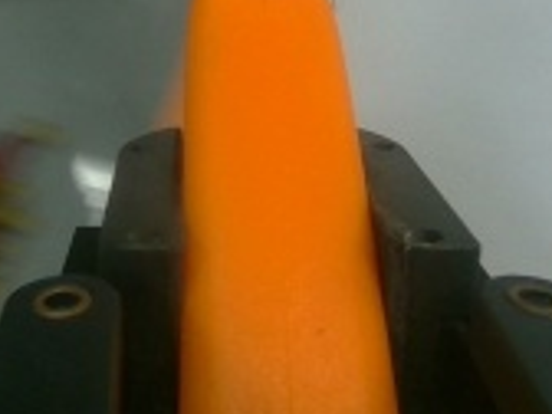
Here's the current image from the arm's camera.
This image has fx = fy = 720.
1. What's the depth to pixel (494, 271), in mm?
The depth is 156 mm.
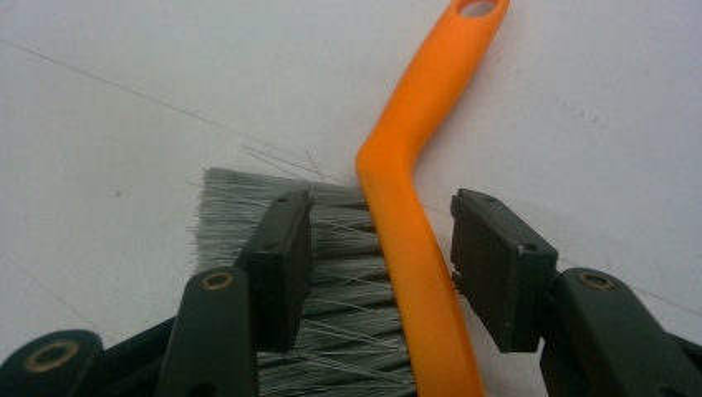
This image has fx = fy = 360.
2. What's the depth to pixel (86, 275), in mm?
The depth is 141 mm.
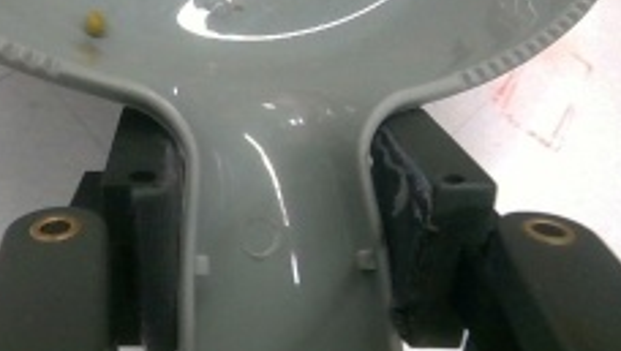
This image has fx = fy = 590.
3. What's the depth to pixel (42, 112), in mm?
The depth is 148 mm.
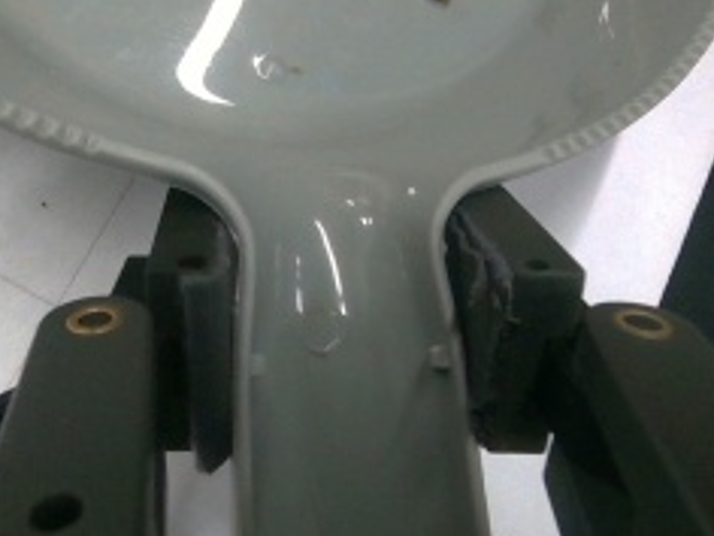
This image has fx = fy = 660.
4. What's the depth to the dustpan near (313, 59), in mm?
The depth is 116 mm.
